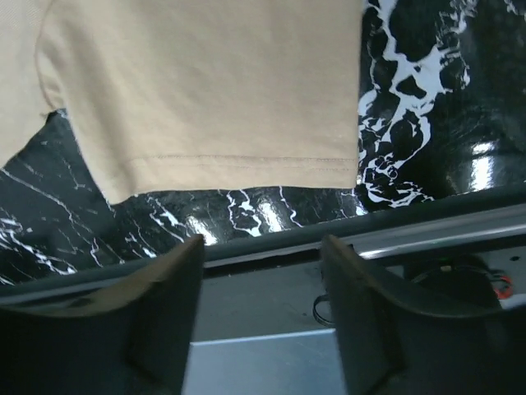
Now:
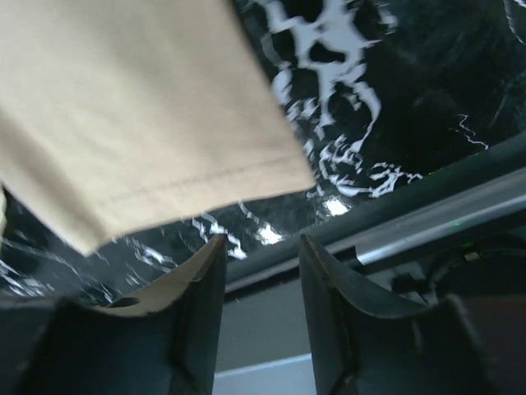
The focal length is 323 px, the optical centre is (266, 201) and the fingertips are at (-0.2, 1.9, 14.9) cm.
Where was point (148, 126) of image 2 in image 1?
[237, 100]
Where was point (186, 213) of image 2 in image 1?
[228, 186]
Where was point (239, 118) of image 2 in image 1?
[322, 117]
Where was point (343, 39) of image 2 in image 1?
[428, 81]
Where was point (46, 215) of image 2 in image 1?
[90, 155]
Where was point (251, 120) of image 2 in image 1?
[331, 121]
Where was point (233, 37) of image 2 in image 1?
[350, 52]
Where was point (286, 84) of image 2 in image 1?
[371, 101]
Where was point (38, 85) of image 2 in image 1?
[149, 30]
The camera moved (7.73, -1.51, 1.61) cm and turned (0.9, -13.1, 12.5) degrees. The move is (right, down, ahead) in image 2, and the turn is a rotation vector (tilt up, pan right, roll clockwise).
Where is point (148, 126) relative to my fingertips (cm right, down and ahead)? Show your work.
Match in image 1: (237, 100)
Lens distortion: small
With the camera's turn undone = (237, 100) rotated by (-0.9, 13.1, -12.5) degrees = (290, 106)
Disparity in x = 290 - 148 = 142 px
Pixels from centre = 290 - 266 = 24 px
Depth = (focal length · move right - pixels from centre · move ahead) / disparity = (323 · 7.73 - 24 · 1.61) / 142 = (2496.79 - 38.64) / 142 = 2458.15 / 142 = 17.3 cm
Right of the camera = (x - centre x) · depth / focal length = (148 - 266) · 17.3 / 323 = -6.3 cm
Down from the camera = (y - centre y) · depth / focal length = (126 - 201) · 17.3 / 323 = -4.0 cm
From the fingertips = (right, down, depth) - fingertips = (-6.3, -4.0, 17.3) - (-0.2, 1.9, 14.9) = (-6.1, -5.9, 2.4) cm
Between the fingers? no
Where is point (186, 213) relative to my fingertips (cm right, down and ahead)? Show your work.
Match in image 1: (228, 186)
Lens distortion: small
With the camera's turn undone = (228, 186) rotated by (-0.9, 13.1, -12.5) degrees = (300, 192)
Disparity in x = 300 - 186 = 114 px
Pixels from centre = 300 - 266 = 34 px
Depth = (focal length · move right - pixels from centre · move ahead) / disparity = (323 · 7.73 - 34 · 1.61) / 114 = (2496.79 - 54.74) / 114 = 2442.05 / 114 = 21.4 cm
Right of the camera = (x - centre x) · depth / focal length = (186 - 266) · 21.4 / 323 = -5.3 cm
Down from the camera = (y - centre y) · depth / focal length = (213 - 201) · 21.4 / 323 = 0.8 cm
From the fingertips = (right, down, depth) - fingertips = (-5.3, 0.8, 21.4) - (-0.2, 1.9, 14.9) = (-5.1, -1.1, 6.5) cm
Between the fingers? no
